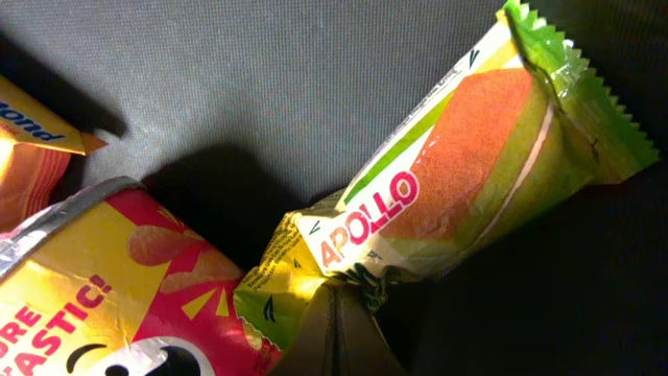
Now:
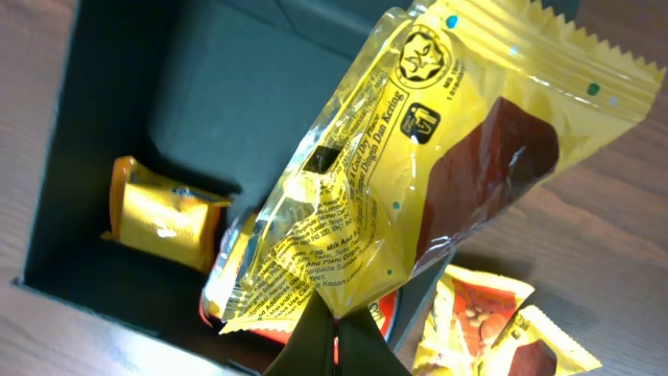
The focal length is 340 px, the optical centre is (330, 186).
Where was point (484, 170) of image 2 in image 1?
moved
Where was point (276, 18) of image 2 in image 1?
out of view
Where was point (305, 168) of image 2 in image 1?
moved
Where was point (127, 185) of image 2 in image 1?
out of view
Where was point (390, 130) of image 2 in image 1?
moved
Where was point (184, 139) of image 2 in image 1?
out of view
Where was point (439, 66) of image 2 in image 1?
moved
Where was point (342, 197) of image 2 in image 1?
moved
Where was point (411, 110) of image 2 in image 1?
moved
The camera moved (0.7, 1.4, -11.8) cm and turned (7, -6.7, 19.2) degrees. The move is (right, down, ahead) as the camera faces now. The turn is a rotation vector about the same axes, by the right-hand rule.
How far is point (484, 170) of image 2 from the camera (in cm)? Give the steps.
In image 1: it moved, so can't triangulate
Depth by eye ≈ 7.6 cm
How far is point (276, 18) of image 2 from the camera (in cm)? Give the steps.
In image 1: out of view, so can't triangulate
Depth by eye ≈ 20.7 cm
